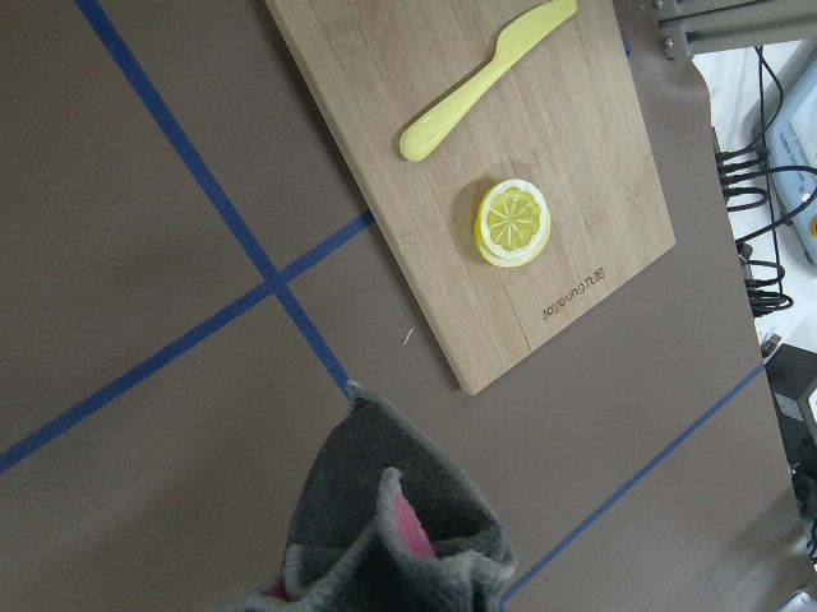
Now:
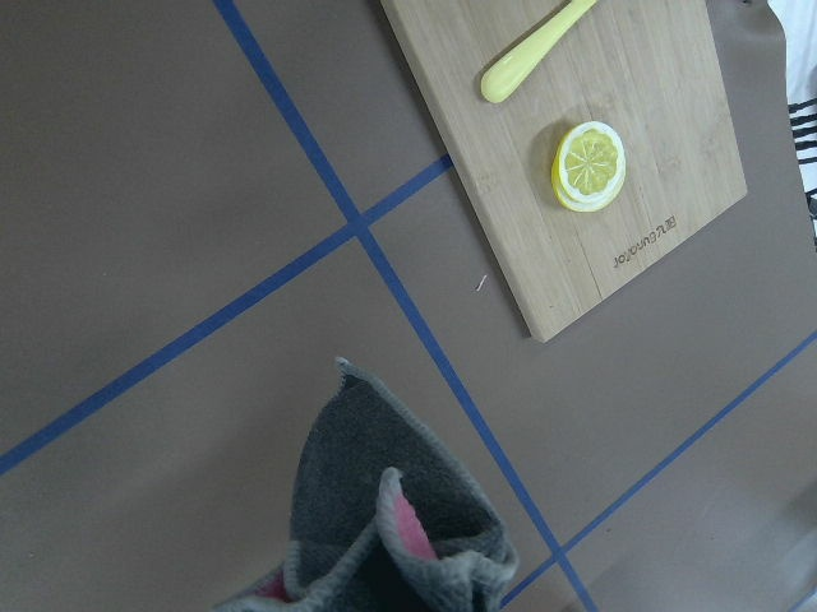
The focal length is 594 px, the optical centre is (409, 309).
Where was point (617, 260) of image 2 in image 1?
[545, 312]
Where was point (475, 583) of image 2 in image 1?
on the gripper
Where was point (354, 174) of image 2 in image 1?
[271, 232]
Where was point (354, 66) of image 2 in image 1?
[268, 126]
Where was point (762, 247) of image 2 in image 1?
[694, 295]
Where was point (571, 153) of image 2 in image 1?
[492, 211]
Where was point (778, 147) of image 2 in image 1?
[705, 197]
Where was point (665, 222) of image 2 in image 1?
[594, 274]
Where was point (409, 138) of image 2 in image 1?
[328, 195]
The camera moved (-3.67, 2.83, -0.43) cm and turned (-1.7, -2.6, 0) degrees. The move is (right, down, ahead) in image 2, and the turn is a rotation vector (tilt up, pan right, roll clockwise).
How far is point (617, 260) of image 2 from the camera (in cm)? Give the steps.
Same point in image 1: (545, 312)
Lens distortion: small
Without the rotation = (545, 312) rotated by (1.7, 2.6, 0) degrees = (574, 294)
Shift in x = 574 - 617 = -43 px
Pixels from centre = 574 - 409 = 165 px
Depth = (focal length × move right - pixels from centre × move ahead) / shift = (594 × (-3.67) - 165 × (-0.43)) / (-43) = (-2179.98 - (-70.95)) / (-43) = -2109.03 / (-43) = 49.0 cm
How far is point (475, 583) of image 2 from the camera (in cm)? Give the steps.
Same point in image 1: it moves with the camera, so can't triangulate
Depth by eye ≈ 13.2 cm
